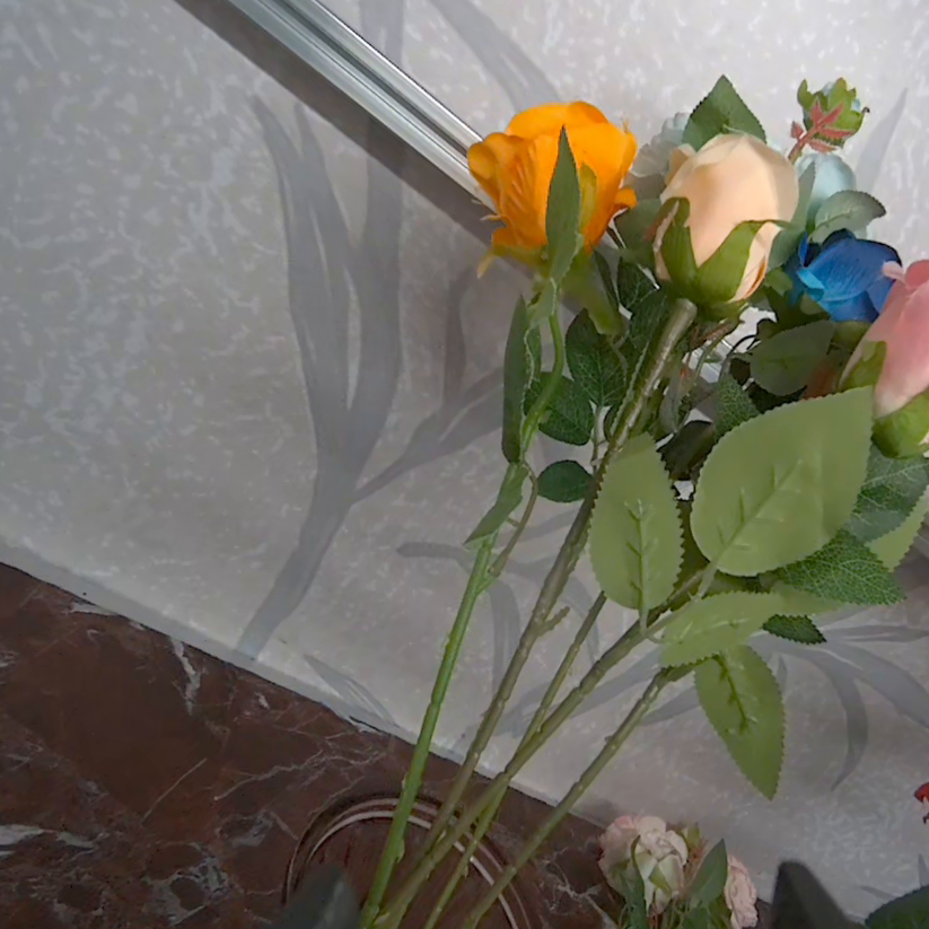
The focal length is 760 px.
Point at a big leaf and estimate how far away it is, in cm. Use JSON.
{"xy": [786, 465], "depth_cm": 24.7}
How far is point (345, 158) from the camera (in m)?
0.483
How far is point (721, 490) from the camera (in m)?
0.252
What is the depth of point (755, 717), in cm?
28.8
